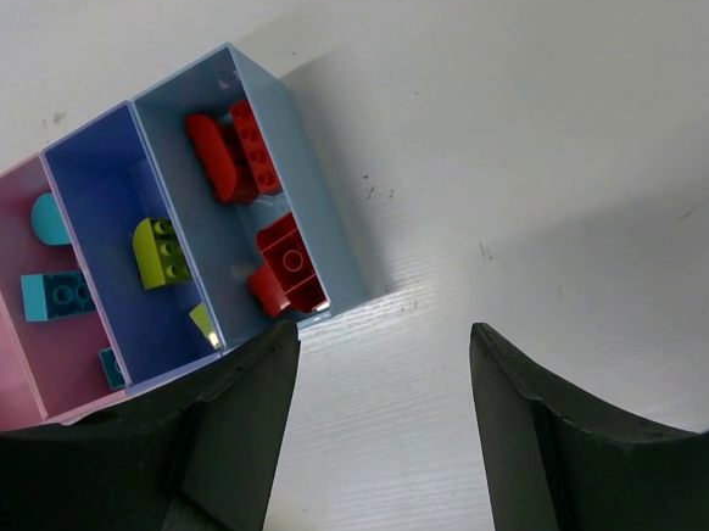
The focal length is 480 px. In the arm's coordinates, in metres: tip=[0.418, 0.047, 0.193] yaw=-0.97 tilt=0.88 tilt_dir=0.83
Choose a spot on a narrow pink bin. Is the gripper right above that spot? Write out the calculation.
Narrow pink bin: pixel (52, 379)
Spot straight below the gripper: (462, 294)
Error right in the picture ≈ -0.273 m
Error up in the picture ≈ -0.061 m
Picture right, in the arm's axes = (cos(yaw), sin(yaw)) = (cos(-0.97), sin(-0.97)) = (0.565, -0.825)
Picture up, in the arm's axes = (-sin(yaw), cos(yaw)) = (0.825, 0.565)
Move = error right * picture right + error up * picture up = -0.273 * (0.565, -0.825) + (-0.061) * (0.825, 0.565) = (-0.205, 0.191) m
New position = tip + move = (0.418, 0.047) + (-0.205, 0.191) = (0.213, 0.238) m
Length of the move = sqrt((-0.205)^2 + 0.191^2) = 0.280 m
Lined up (within 0.02 m)? 0.280 >= 0.02, so no
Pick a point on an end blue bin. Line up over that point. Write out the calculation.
End blue bin: pixel (217, 232)
Spot straight below the gripper: (462, 294)
Error right in the picture ≈ -0.155 m
Error up in the picture ≈ 0.041 m
Picture right, in the arm's axes = (cos(yaw), sin(yaw)) = (cos(-0.97), sin(-0.97)) = (0.565, -0.825)
Picture up, in the arm's axes = (-sin(yaw), cos(yaw)) = (0.825, 0.565)
Move = error right * picture right + error up * picture up = -0.155 * (0.565, -0.825) + 0.041 * (0.825, 0.565) = (-0.054, 0.151) m
New position = tip + move = (0.418, 0.047) + (-0.054, 0.151) = (0.364, 0.198) m
Length of the move = sqrt((-0.054)^2 + 0.151^2) = 0.160 m
Lined up before the move (within 0.02 m)? 0.160 >= 0.02, so no
